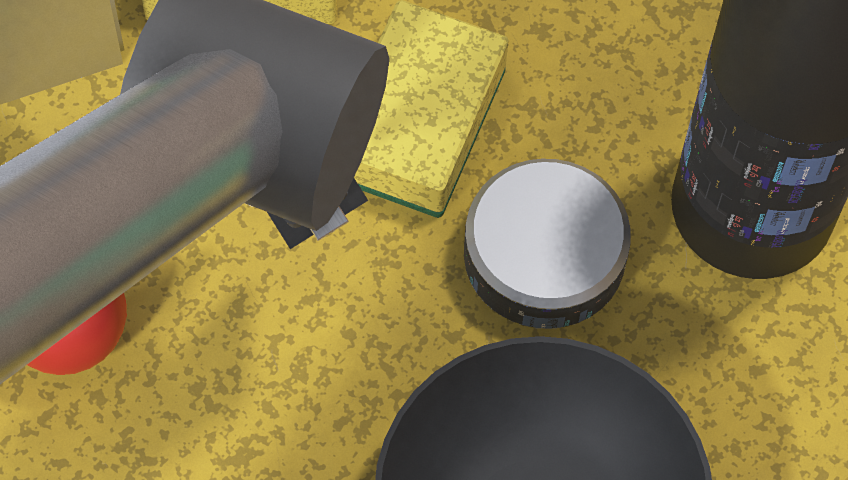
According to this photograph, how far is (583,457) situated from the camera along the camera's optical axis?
112.7 cm

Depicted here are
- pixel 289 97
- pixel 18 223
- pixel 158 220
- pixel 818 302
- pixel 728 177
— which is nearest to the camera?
pixel 18 223

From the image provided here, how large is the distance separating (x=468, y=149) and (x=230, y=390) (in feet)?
0.595

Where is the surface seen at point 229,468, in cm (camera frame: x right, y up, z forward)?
(-9.8, -11.5, 112.6)

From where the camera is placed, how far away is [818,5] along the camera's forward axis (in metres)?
0.950

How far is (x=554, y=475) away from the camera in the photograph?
3.687ft

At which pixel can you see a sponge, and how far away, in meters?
(430, 106), 1.174 meters

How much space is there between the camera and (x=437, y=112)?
1.173 m

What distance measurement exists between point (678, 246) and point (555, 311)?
88mm

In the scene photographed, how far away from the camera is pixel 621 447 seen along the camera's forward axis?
1120mm

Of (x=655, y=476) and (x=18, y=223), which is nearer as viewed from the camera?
(x=18, y=223)

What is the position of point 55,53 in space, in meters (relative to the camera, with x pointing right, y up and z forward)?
(-0.195, 0.099, 1.186)

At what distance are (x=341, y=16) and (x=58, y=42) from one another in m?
0.159

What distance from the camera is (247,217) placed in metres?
1.185

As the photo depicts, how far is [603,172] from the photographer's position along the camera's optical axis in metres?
1.200

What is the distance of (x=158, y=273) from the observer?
3.840 ft

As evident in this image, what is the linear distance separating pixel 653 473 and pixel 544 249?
0.416 feet

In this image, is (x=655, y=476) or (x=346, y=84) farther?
(x=655, y=476)
